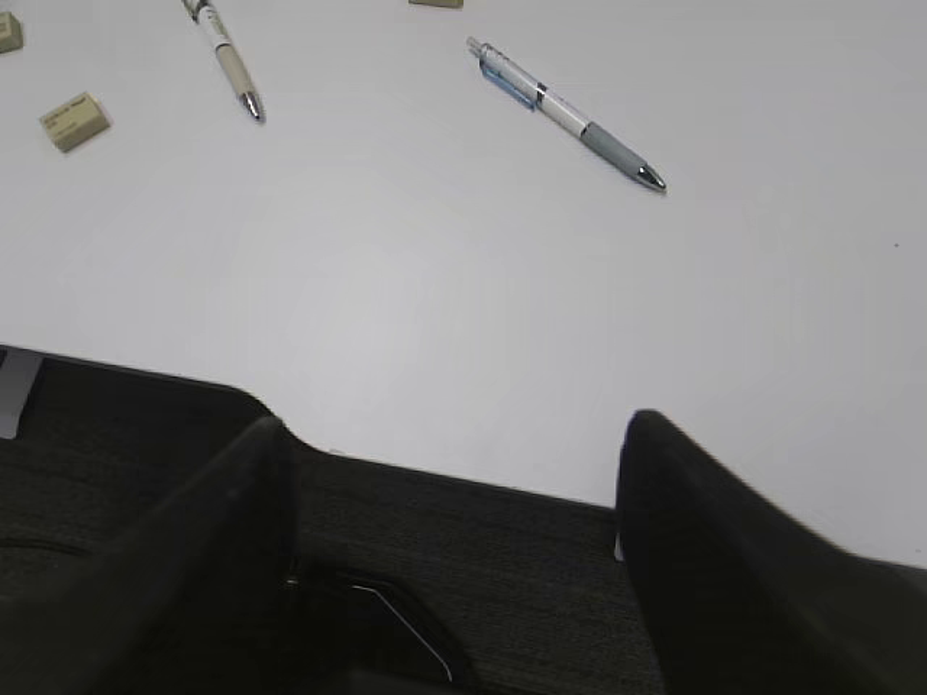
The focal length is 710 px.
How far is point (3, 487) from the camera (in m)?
1.118
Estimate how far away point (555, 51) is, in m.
0.424
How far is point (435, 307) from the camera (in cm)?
37.5
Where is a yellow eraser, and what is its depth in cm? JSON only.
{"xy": [76, 122], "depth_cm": 41.5}
